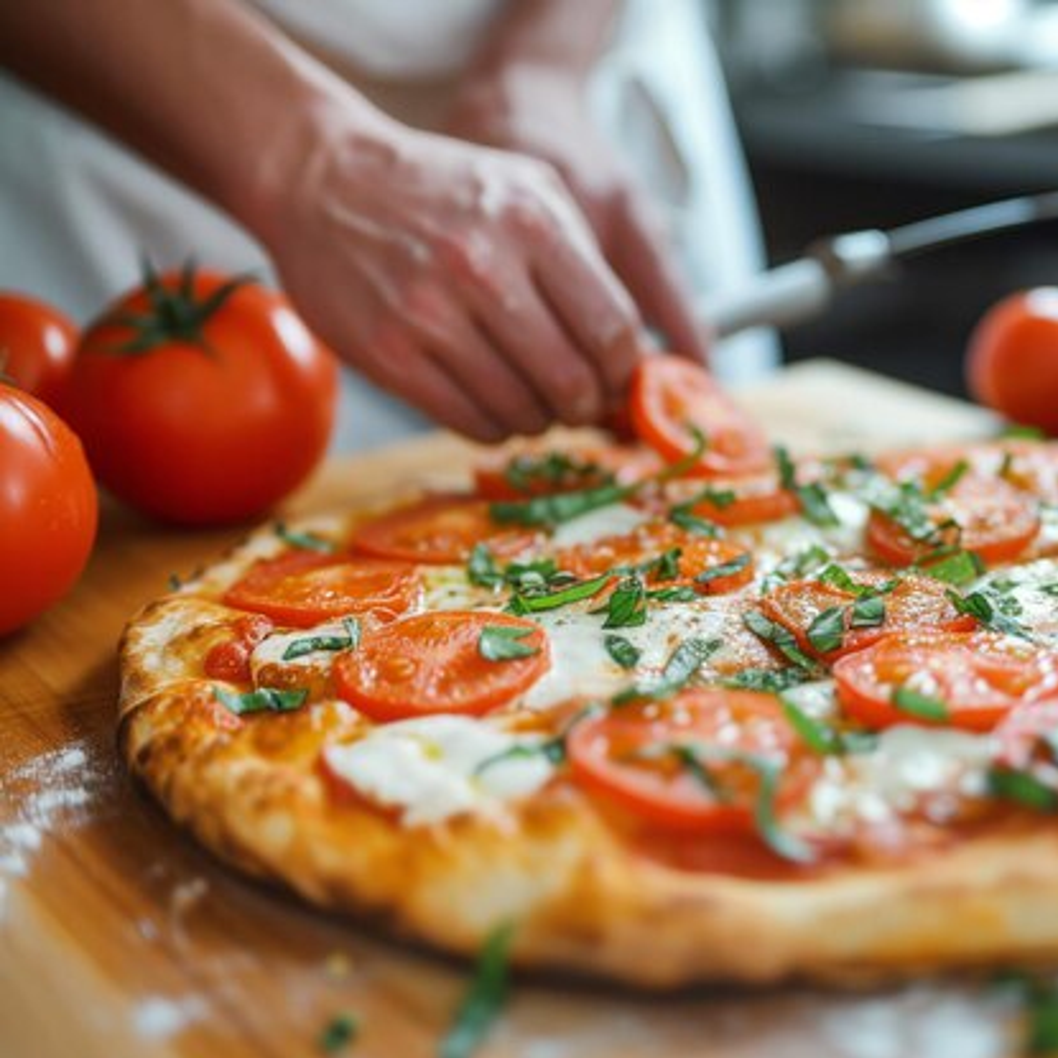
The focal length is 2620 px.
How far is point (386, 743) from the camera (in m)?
0.58
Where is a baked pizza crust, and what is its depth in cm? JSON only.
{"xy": [773, 919], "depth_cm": 51.7}
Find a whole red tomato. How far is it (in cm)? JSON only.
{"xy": [202, 398], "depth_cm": 76.3}
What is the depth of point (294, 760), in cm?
58.3
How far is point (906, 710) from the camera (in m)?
0.57
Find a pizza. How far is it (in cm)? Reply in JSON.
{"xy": [794, 704], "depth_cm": 58.3}
